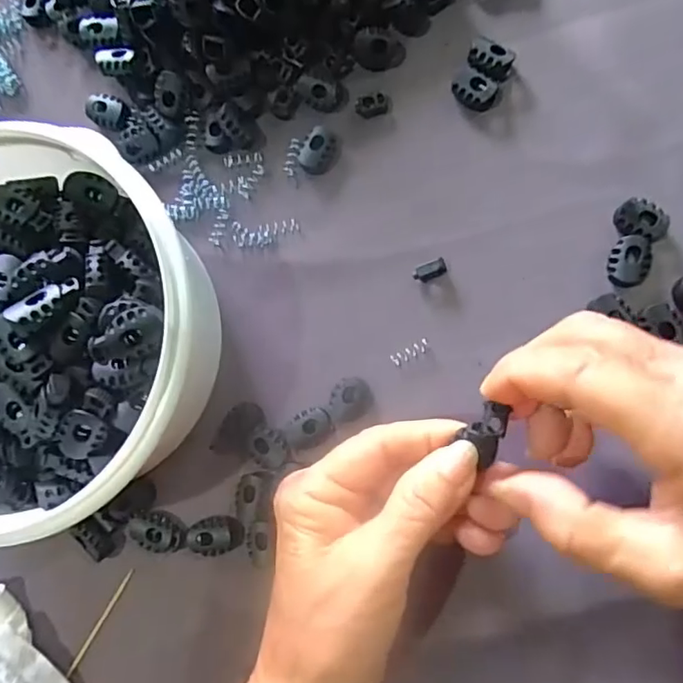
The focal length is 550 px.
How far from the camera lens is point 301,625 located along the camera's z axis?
0.192 m

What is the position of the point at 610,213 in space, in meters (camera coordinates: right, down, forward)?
(0.124, -0.059, 0.255)

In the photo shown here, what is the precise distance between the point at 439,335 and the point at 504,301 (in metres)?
0.034

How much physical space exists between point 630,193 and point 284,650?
24.2 centimetres

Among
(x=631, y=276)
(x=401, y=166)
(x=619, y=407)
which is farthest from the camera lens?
(x=401, y=166)

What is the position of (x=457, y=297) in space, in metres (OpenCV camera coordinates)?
(0.056, -0.021, 0.265)

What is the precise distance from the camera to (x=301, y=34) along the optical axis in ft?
0.897

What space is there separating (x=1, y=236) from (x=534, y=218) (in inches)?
9.58

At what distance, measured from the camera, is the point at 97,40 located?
0.284 meters

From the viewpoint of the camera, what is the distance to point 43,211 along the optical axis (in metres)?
0.245

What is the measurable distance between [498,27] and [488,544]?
0.244m

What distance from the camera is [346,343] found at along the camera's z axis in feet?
0.880

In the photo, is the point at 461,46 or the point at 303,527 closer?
the point at 303,527

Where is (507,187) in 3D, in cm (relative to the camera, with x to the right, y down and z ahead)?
(7.9, -7.3, 26.3)

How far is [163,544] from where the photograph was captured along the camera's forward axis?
0.264 meters

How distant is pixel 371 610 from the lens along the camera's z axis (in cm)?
18.6

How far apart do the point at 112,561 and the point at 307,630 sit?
133 mm

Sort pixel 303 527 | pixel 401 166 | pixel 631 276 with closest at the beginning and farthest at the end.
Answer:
pixel 303 527, pixel 631 276, pixel 401 166

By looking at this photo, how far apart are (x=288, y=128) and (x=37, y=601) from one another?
10.79 inches

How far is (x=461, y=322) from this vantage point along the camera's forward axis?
10.37 inches

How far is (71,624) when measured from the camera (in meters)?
0.280

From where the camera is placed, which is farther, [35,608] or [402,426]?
[35,608]

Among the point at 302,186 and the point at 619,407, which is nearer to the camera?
the point at 619,407
